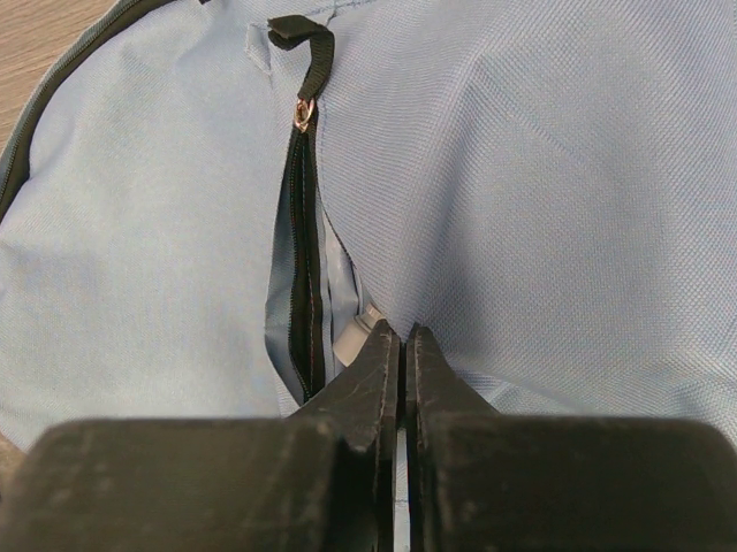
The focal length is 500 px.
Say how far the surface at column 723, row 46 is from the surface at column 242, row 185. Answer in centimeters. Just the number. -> 21.2
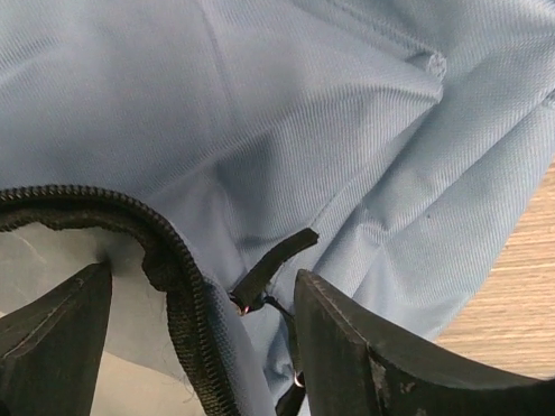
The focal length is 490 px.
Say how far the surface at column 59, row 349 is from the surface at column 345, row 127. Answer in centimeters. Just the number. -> 12.2
